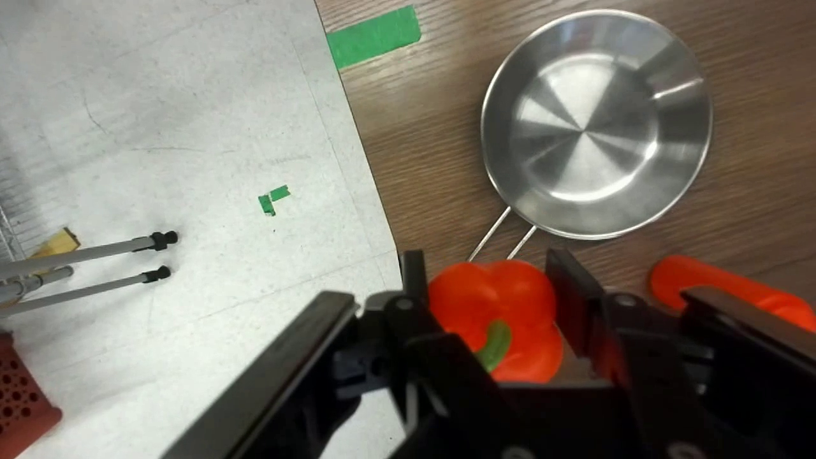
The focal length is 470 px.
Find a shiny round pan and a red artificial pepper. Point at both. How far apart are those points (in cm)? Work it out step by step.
Shiny round pan: pixel (599, 112), depth ≈ 30.5 cm
Red artificial pepper: pixel (491, 298), depth ≈ 14.8 cm
Gap across the image ≈ 13.9 cm
Depth gap = 30.5 - 14.8 = 15.7 cm
Distance = sqrt(gap across the image^2 + depth gap^2) = sqrt(13.9^2 + 15.7^2) = 21.0 cm
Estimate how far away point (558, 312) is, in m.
0.158
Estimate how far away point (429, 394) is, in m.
0.089
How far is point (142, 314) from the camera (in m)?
1.085
